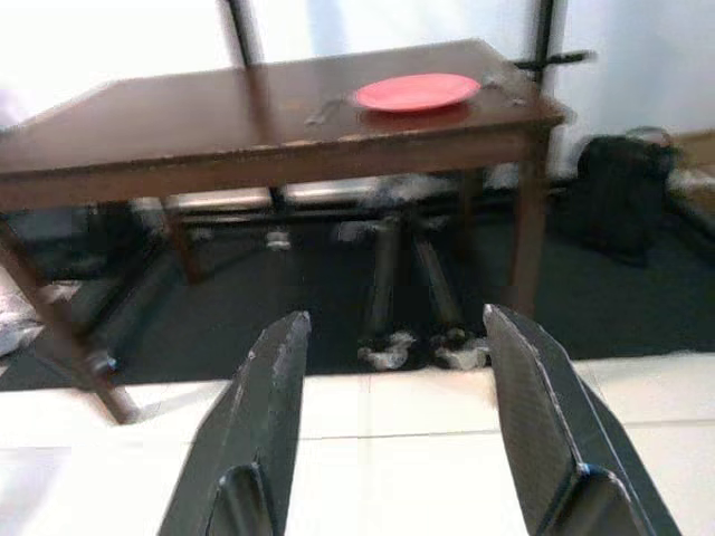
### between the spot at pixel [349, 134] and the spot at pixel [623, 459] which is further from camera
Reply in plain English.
From the camera's viewpoint, the farther of the spot at pixel [349, 134] and the spot at pixel [623, 459] is the spot at pixel [349, 134].

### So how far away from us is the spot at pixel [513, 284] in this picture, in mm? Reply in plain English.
Measured from the camera, the spot at pixel [513, 284] is 803mm away.

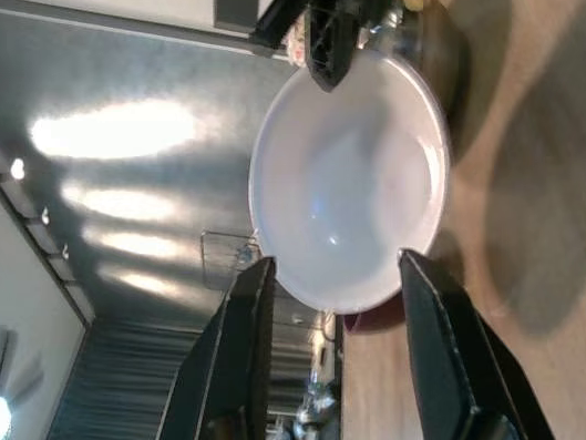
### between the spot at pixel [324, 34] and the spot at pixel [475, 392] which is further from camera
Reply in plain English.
From the camera's viewpoint, the farther of the spot at pixel [324, 34] and the spot at pixel [475, 392] is the spot at pixel [324, 34].

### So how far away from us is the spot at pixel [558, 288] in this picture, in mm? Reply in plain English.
Measured from the camera, the spot at pixel [558, 288] is 185mm away.

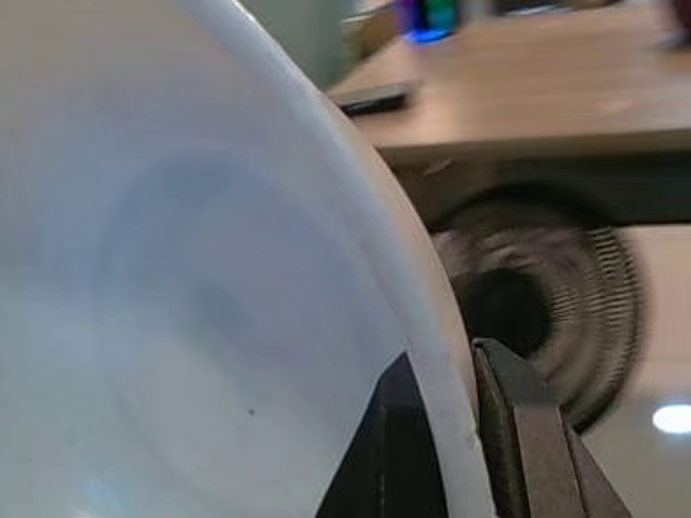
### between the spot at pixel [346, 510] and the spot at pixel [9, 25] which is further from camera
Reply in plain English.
From the camera's viewpoint, the farther of the spot at pixel [346, 510] and the spot at pixel [9, 25] is the spot at pixel [9, 25].

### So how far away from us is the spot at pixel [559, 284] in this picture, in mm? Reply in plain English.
Measured from the camera, the spot at pixel [559, 284] is 795mm away.

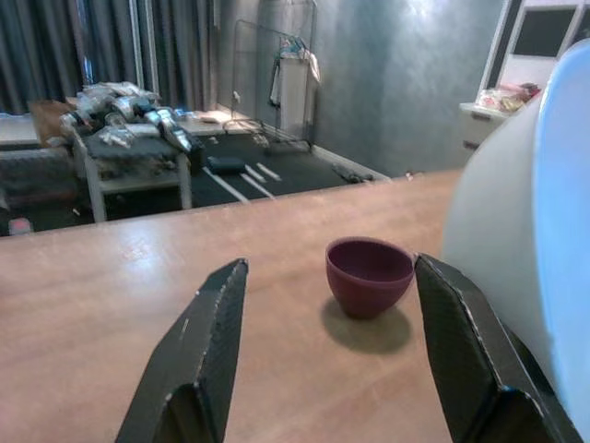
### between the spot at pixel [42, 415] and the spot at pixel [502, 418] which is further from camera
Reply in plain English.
From the camera's viewpoint, the farther of the spot at pixel [42, 415] and the spot at pixel [502, 418] is the spot at pixel [42, 415].

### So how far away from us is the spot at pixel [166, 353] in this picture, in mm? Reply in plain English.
Measured from the camera, the spot at pixel [166, 353] is 71mm away.

